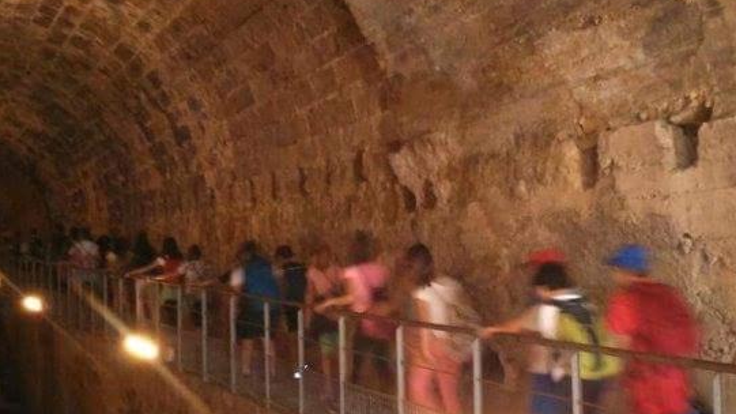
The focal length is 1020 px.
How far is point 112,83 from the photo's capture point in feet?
43.1

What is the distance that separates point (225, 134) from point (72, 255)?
168 inches

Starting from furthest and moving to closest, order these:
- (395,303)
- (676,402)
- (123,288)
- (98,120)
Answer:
(98,120) > (123,288) > (395,303) > (676,402)

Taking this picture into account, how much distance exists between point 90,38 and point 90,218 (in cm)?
728

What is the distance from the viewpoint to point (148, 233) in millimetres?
15362

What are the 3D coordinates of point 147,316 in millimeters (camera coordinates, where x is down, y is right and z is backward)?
(1342, -2681, -12750)

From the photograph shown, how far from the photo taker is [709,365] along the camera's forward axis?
13.4 ft

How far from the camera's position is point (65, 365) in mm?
15246

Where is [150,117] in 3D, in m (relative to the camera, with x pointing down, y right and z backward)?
(-1.12, -2.73, -13.17)

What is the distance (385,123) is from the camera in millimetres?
8613

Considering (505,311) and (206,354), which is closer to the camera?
(505,311)

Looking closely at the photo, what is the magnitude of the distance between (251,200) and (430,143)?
398 cm

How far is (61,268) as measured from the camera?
48.3ft

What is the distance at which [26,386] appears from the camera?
18795 millimetres

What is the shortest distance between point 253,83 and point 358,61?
6.66 ft

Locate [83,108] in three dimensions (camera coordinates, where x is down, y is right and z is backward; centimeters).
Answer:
(-140, -402, -1494)

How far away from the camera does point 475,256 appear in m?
7.58

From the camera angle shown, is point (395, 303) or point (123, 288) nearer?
point (395, 303)

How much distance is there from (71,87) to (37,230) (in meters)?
10.3

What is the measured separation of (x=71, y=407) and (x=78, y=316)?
1.54 meters

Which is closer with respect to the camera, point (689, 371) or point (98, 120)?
point (689, 371)

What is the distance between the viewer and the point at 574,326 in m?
5.31

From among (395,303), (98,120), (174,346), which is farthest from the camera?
(98,120)
